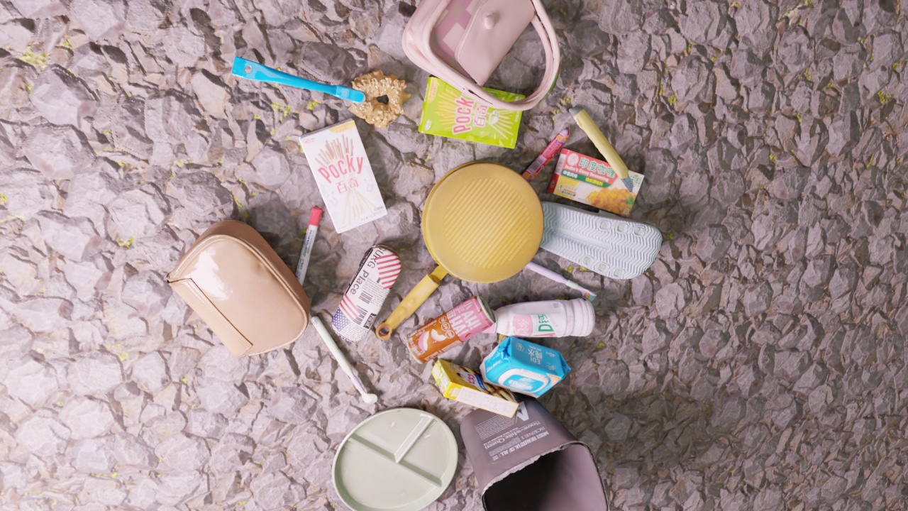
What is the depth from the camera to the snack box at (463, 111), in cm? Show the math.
Edge pixels: (422, 105), (520, 124)
Physical size across the view: about 15.5 cm
Apparent size = sqrt((520 - 422)^2 + (124 - 105)^2) = 100 px
Focal length: about 650 px
Distance = focal length * physical size / apparent size = 650 * 15.5 / 100 = 100.8 cm
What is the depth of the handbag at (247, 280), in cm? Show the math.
Edge pixels: (197, 238), (292, 343)
Physical size across the view: about 21.0 cm
Apparent size = sqrt((292 - 197)^2 + (343 - 238)^2) = 142 px
Distance = focal length * physical size / apparent size = 650 * 21.0 / 142 = 96.1 cm
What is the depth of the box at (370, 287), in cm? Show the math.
Edge pixels: (389, 248), (342, 338)
Physical size across the view: about 16.0 cm
Apparent size = sqrt((389 - 342)^2 + (338 - 248)^2) = 102 px
Distance = focal length * physical size / apparent size = 650 * 16.0 / 102 = 102.0 cm
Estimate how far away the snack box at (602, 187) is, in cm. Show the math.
Edge pixels: (554, 170), (636, 197)
Physical size across the view: about 14.8 cm
Apparent size = sqrt((636 - 554)^2 + (197 - 170)^2) = 86 px
Distance = focal length * physical size / apparent size = 650 * 14.8 / 86 = 111.9 cm
